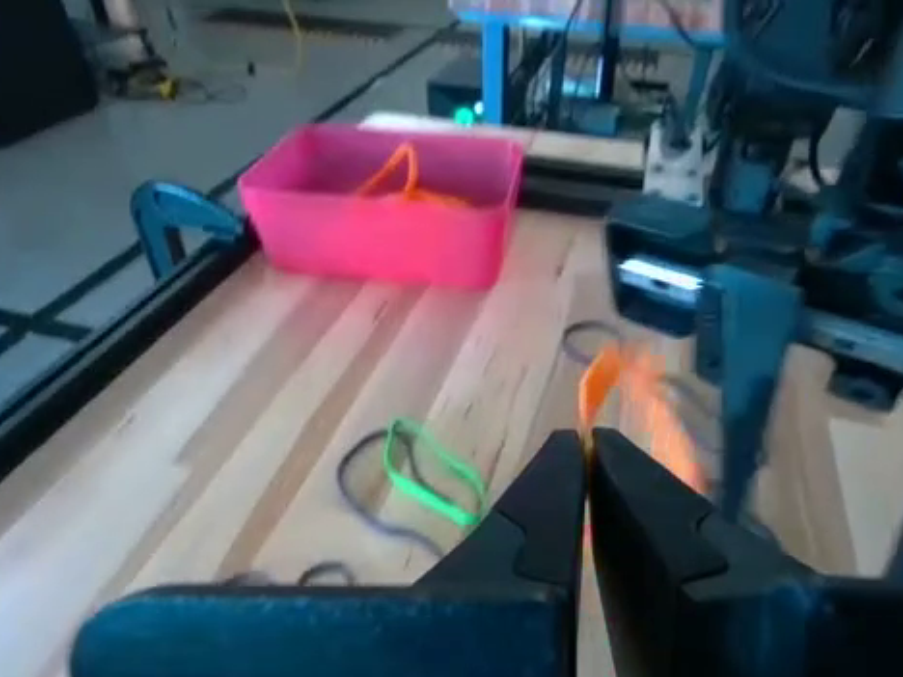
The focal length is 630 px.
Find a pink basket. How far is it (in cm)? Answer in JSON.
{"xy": [336, 232], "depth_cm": 42.7}
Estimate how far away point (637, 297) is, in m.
0.23
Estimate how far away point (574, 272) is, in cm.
47.1
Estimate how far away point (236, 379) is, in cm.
36.5
